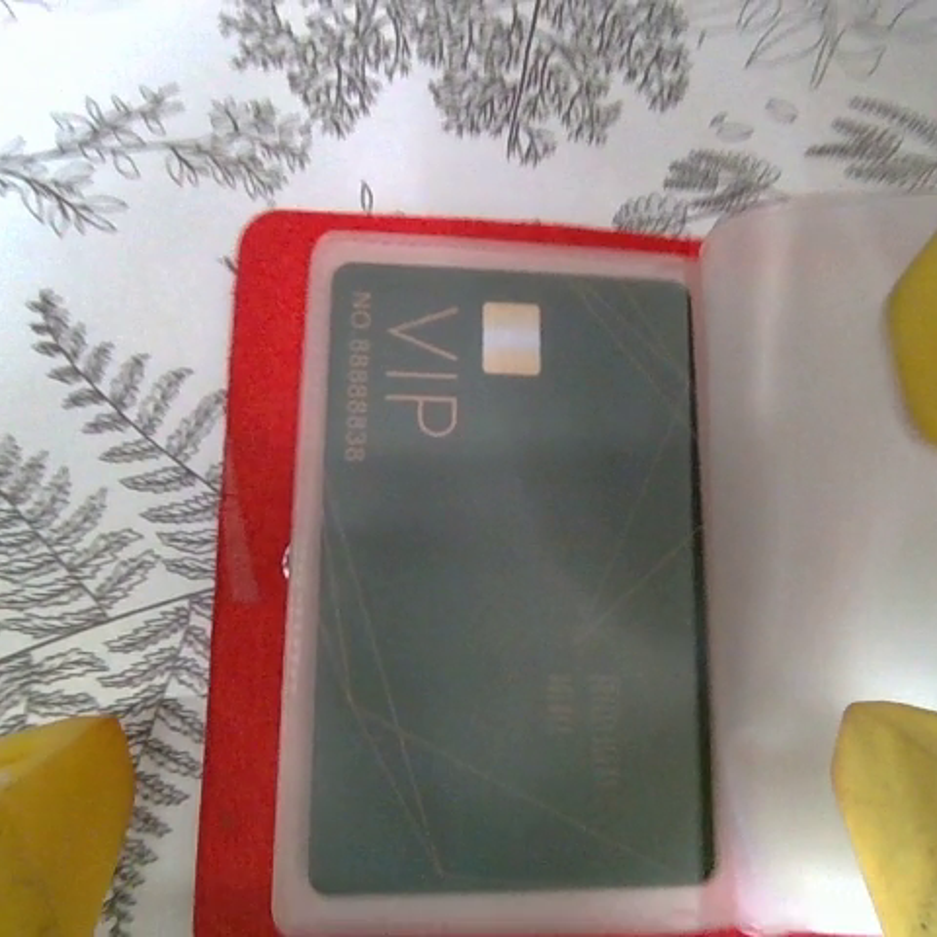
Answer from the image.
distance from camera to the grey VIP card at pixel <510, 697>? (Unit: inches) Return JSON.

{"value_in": 4.0}

